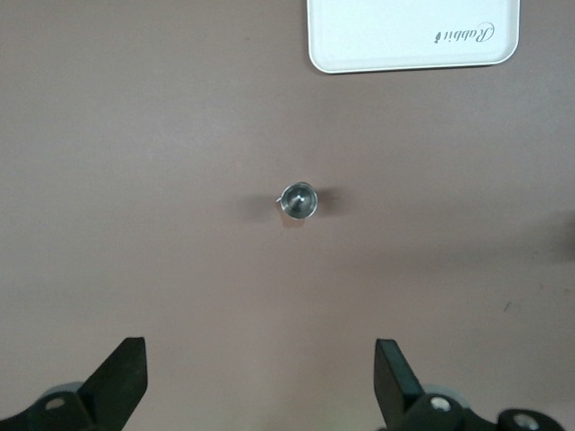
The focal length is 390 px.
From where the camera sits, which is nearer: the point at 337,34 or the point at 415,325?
the point at 337,34

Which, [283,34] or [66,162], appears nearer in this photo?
[283,34]

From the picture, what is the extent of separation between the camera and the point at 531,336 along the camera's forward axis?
2.109ft

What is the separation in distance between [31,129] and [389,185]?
59.3 centimetres

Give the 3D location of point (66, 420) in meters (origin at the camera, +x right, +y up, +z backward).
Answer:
(-0.056, -0.052, -0.098)

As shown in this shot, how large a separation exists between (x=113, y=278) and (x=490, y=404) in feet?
2.240

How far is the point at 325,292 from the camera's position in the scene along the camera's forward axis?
650 millimetres

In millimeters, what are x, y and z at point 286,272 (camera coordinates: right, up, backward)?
(-1, -94, -648)

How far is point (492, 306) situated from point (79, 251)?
701 mm

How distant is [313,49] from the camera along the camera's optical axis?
59.3 cm

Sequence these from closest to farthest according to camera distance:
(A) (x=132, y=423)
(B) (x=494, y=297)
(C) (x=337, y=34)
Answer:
(C) (x=337, y=34) < (B) (x=494, y=297) < (A) (x=132, y=423)

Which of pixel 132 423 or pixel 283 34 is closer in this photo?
pixel 283 34

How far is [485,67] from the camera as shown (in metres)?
0.587

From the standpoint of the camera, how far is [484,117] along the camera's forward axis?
0.598 m

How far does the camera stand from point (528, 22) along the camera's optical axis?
1.885 ft

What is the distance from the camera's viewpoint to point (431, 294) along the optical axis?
25.25 inches

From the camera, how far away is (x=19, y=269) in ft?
2.194

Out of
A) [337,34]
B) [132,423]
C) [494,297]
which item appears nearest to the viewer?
[337,34]

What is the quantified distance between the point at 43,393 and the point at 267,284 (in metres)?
0.467

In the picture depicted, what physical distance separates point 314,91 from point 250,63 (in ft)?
0.352

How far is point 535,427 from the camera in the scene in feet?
0.306

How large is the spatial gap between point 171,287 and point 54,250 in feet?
0.699

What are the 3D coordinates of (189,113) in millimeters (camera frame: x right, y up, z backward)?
(-156, 162, -617)
